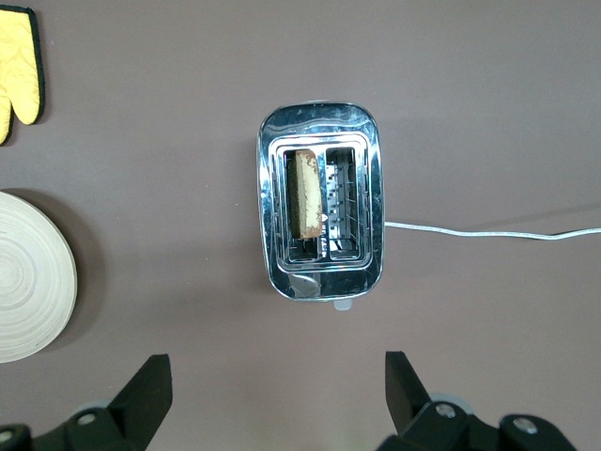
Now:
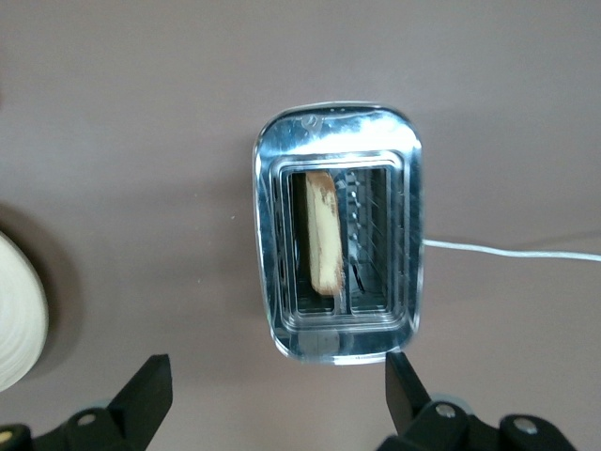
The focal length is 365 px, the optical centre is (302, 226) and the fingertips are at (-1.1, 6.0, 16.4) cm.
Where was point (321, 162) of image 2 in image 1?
[307, 143]
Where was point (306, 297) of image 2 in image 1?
[296, 249]
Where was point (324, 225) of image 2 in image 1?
[308, 179]
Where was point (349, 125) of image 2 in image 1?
[327, 115]
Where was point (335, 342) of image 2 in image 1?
[318, 283]
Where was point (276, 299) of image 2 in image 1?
[273, 247]
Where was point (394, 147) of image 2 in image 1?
[360, 131]
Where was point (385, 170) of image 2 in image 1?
[354, 149]
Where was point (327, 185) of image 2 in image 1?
[311, 155]
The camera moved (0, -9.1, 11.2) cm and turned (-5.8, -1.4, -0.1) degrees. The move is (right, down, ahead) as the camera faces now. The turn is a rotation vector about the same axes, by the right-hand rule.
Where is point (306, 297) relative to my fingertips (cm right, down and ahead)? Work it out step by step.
In image 1: (296, 249)
Lens distortion: small
With the camera's turn undone = (296, 249) rotated by (5.8, 1.4, 0.1) degrees = (305, 212)
Disparity in y = 212 − 297 = -85 px
Pixels from centre = 212 − 226 = -14 px
Depth = (focal length × move down − pixels from centre × move ahead) ÷ disparity = (365 × (-9.1) − (-14) × 11.2) ÷ (-85) = (-3321.5 − (-156.8)) ÷ (-85) = -3164.7 ÷ (-85) = 37.2 cm
Right of the camera = (x − centre x) × depth ÷ focal length = (306 − 302) × 37.2 ÷ 365 = 0.4 cm
Down from the camera = (y − centre y) × depth ÷ focal length = (297 − 226) × 37.2 ÷ 365 = 7.2 cm
Offset = (right, down, depth) − fingertips = (0.4, 7.2, 37.2) − (-1.1, 6.0, 16.4) = (1.5, 1.2, 20.8) cm
Is that point where the fingertips would close? no
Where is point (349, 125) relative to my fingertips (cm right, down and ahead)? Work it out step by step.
In image 1: (327, 115)
Lens distortion: small
With the camera's turn undone = (327, 115) rotated by (5.8, 1.4, 0.1) degrees = (337, 73)
Disparity in y = 73 − 125 = -52 px
Pixels from centre = 73 − 226 = -153 px
Depth = (focal length × move down − pixels from centre × move ahead) ÷ disparity = (365 × (-9.1) − (-153) × 11.2) ÷ (-52) = (-3321.5 − (-1713.6)) ÷ (-52) = -1607.9 ÷ (-52) = 30.9 cm
Right of the camera = (x − centre x) × depth ÷ focal length = (349 − 302) × 30.9 ÷ 365 = 4.0 cm
Down from the camera = (y − centre y) × depth ÷ focal length = (125 − 226) × 30.9 ÷ 365 = -8.6 cm
Offset = (right, down, depth) − fingertips = (4.0, -8.6, 30.9) − (-1.1, 6.0, 16.4) = (5.1, -14.6, 14.5) cm
Is that point where the fingertips would close? no
